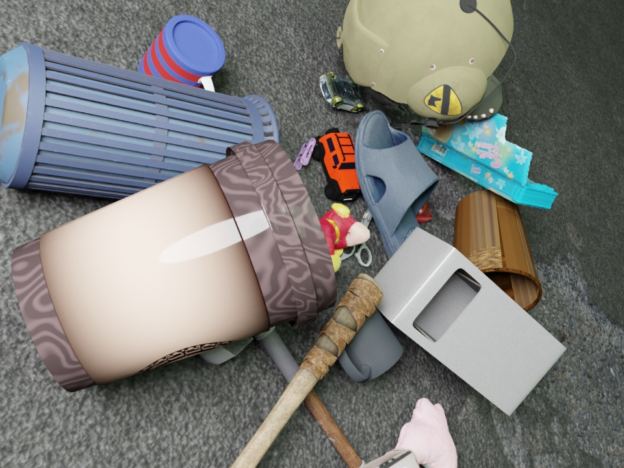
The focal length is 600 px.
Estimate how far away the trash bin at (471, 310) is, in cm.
78.6
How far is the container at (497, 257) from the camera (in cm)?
92.9
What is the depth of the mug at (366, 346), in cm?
71.0
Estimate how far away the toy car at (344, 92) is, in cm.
89.5
